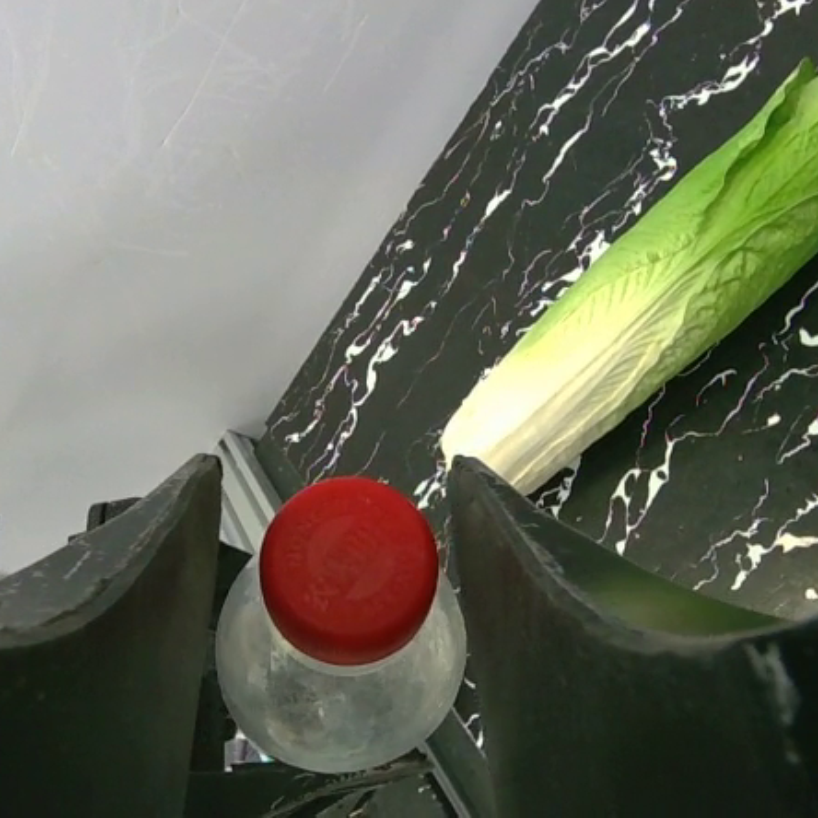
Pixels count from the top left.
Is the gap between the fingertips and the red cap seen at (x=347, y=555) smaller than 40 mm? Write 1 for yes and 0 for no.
1
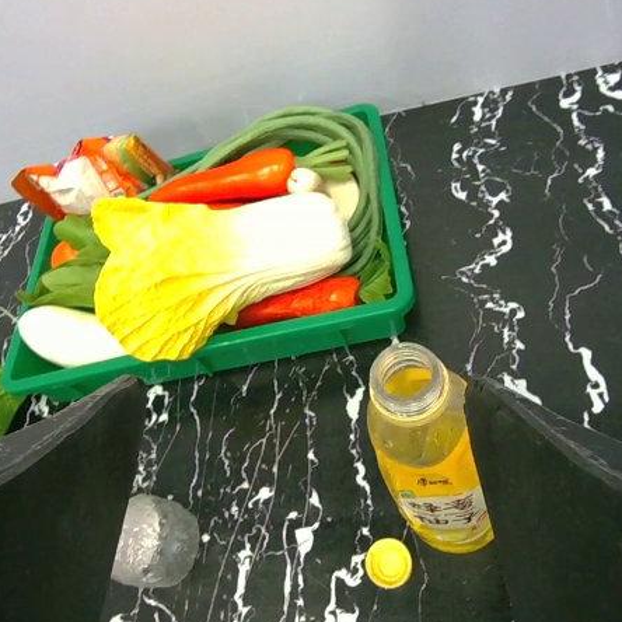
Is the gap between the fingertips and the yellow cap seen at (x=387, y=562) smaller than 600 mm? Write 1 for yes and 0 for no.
1
